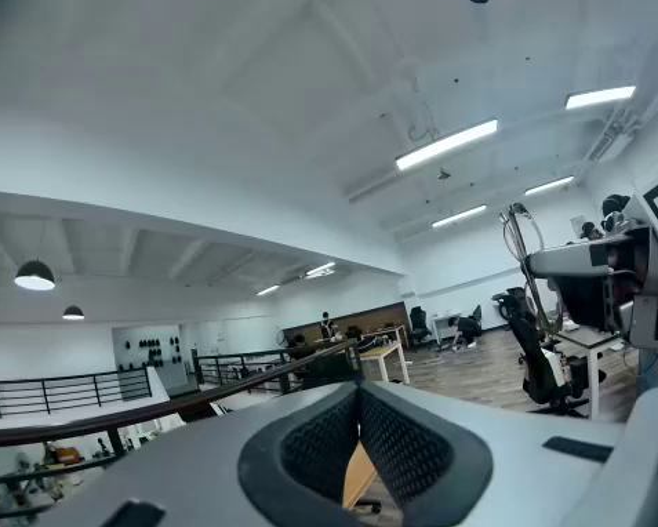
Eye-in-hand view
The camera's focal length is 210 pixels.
How far does point (x=380, y=173) lie from the point of view of this shot? -> Looks like 11.7 ft.
With point (x=196, y=202) as zero, what's the depth of point (x=468, y=207)? -> I'd say 10.4 ft.
Say the depth of point (x=284, y=117). -> Depth: 7.7 ft.
Looking at this photo, what's the depth of point (x=340, y=170)? -> Close to 11.1 ft.
what depth is point (x=418, y=273) at -> The camera is 18.6 ft from point (x=418, y=273).
depth from camera for point (x=207, y=141) -> Roughly 5.6 ft from the viewpoint.
